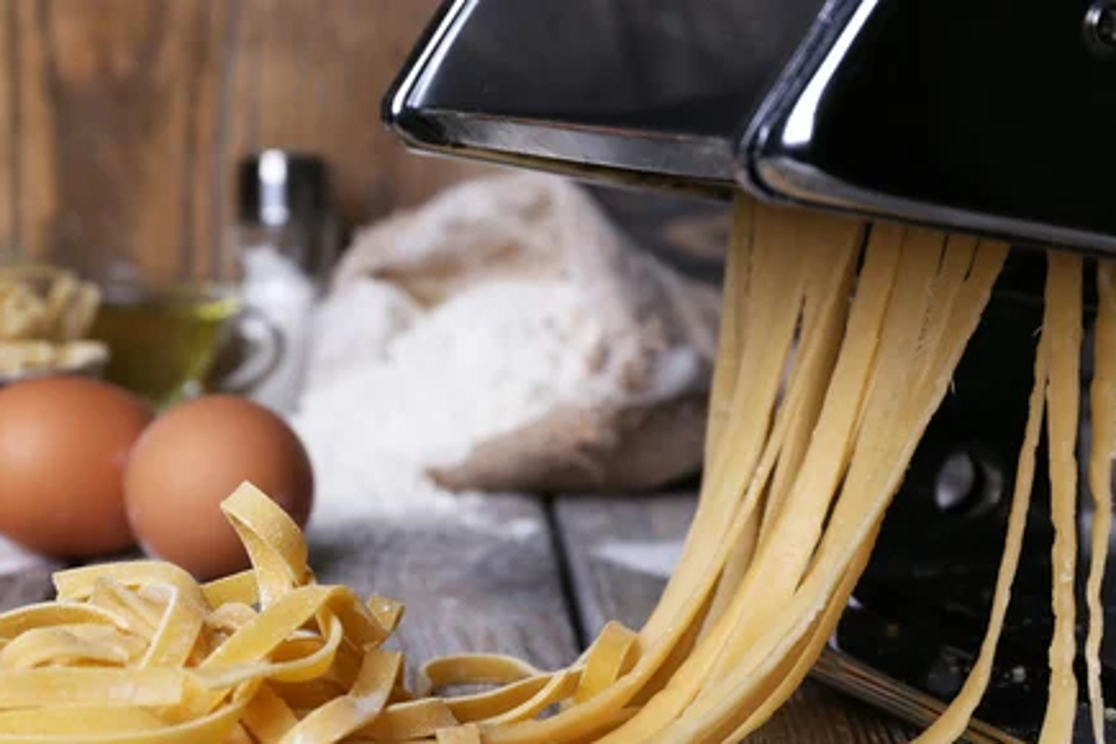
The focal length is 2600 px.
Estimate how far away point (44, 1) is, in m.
0.990
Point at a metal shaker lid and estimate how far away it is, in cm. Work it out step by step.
Pixel: (283, 188)
Edge pixels: (239, 191), (327, 186)
Size in the image = sqrt((327 - 239)^2 + (191 - 186)^2) = 88 px
Actual size: about 3.1 cm
Depth = focal length * actual size / size in the image = 2600 * 3.1 / 88 = 91.6 cm
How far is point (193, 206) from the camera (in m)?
1.011
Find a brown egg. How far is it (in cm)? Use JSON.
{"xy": [52, 463], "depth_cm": 72.7}
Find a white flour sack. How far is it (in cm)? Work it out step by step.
Pixel: (504, 355)
Edge pixels: (314, 370), (714, 334)
Size in the image = sqrt((714 - 314)^2 + (370 - 334)^2) = 402 px
Actual size: about 13.1 cm
Depth = focal length * actual size / size in the image = 2600 * 13.1 / 402 = 84.7 cm
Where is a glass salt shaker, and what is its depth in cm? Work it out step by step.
Pixel: (286, 255)
Edge pixels: (286, 152), (286, 411)
Size in the image = 411 - 152 = 259 px
Actual size: about 9.4 cm
Depth = focal length * actual size / size in the image = 2600 * 9.4 / 259 = 94.4 cm
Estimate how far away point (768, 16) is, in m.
0.541
